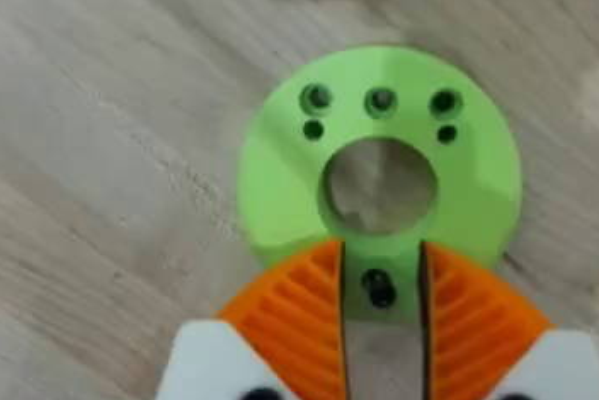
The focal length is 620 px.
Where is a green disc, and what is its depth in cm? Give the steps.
Location: (325, 111)
Opposite edges: (265, 102), (498, 256)
Apparent size = √((498 − 265)² + (256 − 102)²) = 279 px
Actual size ≈ 9.1 cm
Depth = focal length × actual size / apparent size = 620 × 9.1 / 279 = 20.2 cm
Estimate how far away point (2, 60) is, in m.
0.201
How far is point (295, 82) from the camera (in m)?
0.198
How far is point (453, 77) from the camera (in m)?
0.197
